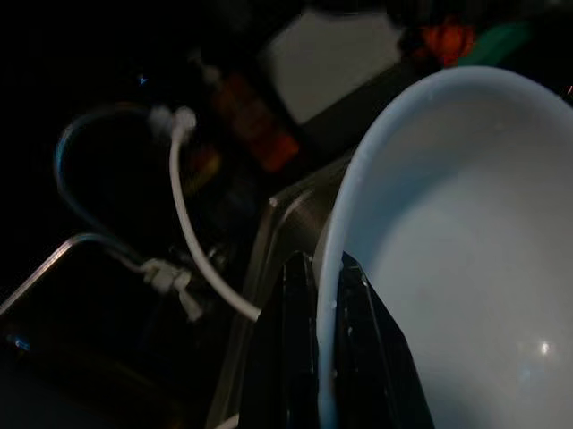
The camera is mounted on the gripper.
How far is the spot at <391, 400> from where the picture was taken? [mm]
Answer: 61 mm.
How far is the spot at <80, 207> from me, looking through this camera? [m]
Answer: 0.413 m.
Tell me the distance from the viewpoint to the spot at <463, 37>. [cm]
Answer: 52.2 cm.
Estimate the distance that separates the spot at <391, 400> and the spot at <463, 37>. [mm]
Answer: 588 mm.
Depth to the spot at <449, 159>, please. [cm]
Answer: 12.8 cm.
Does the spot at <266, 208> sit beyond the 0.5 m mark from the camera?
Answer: Yes.
